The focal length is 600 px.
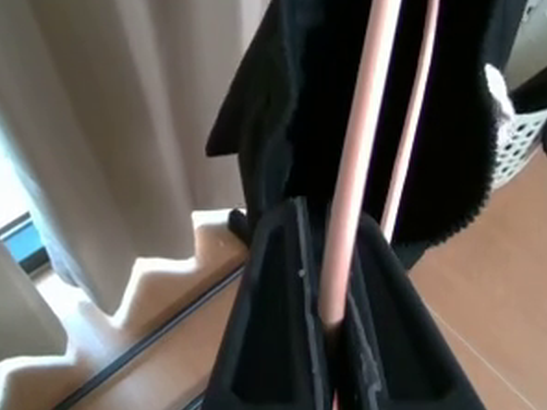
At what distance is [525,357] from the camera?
1233 mm

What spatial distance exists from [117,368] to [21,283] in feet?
1.01

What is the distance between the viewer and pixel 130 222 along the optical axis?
111.8 cm

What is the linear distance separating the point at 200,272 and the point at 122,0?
0.68 meters

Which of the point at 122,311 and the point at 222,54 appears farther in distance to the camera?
the point at 122,311

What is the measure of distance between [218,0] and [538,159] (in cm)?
102.3

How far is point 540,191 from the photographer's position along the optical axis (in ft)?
4.83

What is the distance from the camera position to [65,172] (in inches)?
33.90

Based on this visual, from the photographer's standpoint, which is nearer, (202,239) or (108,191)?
(108,191)

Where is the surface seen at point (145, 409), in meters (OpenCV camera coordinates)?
(-0.248, 0.393, 1.131)

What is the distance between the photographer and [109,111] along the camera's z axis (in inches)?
34.33

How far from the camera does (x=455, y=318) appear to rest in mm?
1276

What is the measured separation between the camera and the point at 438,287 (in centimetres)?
131.6

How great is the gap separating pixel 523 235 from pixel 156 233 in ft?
2.76

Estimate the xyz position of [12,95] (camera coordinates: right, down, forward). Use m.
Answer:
(-0.301, -0.125, 0.701)

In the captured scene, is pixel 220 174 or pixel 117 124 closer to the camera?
pixel 117 124

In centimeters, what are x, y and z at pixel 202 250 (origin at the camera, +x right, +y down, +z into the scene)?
(-15.9, 10.2, 133.1)

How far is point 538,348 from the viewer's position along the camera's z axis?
1.25 metres

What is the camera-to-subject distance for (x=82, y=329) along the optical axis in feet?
3.99

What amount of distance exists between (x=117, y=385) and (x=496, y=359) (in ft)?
2.53

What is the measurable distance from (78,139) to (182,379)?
535 millimetres
